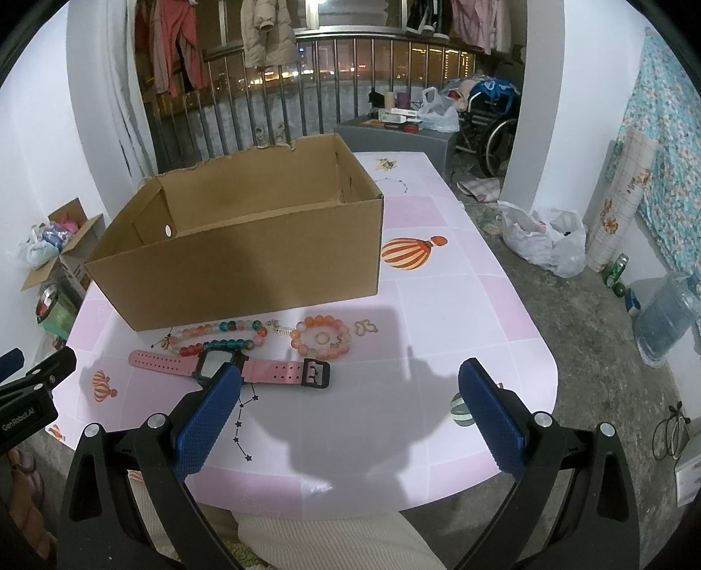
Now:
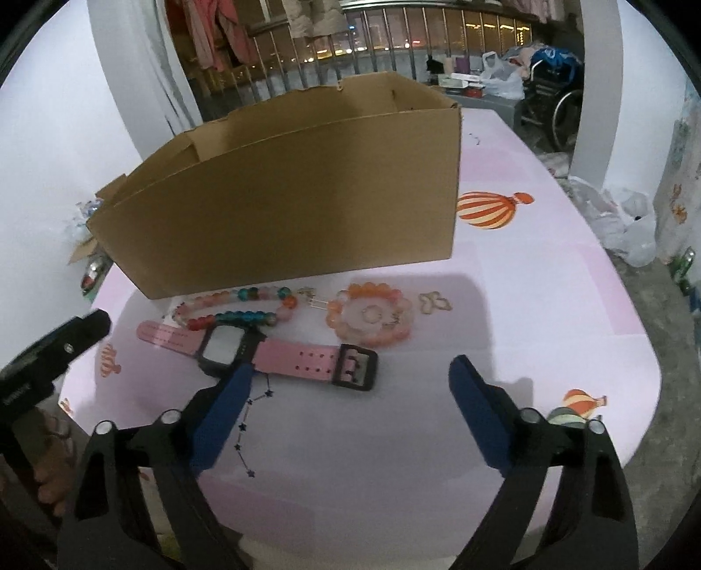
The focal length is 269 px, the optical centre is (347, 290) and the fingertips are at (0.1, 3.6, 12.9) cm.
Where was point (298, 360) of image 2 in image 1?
[275, 372]
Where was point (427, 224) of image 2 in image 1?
[358, 274]
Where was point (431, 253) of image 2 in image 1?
[362, 292]
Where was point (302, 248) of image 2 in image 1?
[269, 293]
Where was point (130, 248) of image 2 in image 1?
[125, 291]
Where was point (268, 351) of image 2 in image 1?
[252, 368]
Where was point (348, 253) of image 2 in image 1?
[301, 295]
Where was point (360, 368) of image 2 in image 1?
[318, 373]
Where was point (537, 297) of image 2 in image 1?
[445, 319]
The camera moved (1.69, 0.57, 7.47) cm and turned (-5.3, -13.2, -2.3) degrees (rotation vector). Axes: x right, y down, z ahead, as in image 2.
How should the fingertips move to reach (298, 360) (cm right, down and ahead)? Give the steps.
Match in image 1: (275, 372)
Lens distortion: too large to triangulate
Depth: about 15.3 cm
Right of the camera: about -2.9 cm
Down from the camera: about 4.1 cm
From the fingertips = (right, down, depth) - fingertips = (-2.9, 4.1, 15.3) - (0.1, 3.6, 12.9) = (-3.0, 0.5, 2.4) cm
Would closing now pinch that exact spot? no
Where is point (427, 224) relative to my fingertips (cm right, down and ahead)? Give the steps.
Match in image 1: (358, 274)
Lens distortion: too large to triangulate
Depth: about 16.7 cm
Right of the camera: about 5.3 cm
Down from the camera: about -4.3 cm
From the fingertips = (right, down, depth) - fingertips = (5.3, -4.3, 16.7) - (0.1, 3.6, 12.9) = (5.2, -7.9, 3.8) cm
Would closing now pinch that exact spot? no
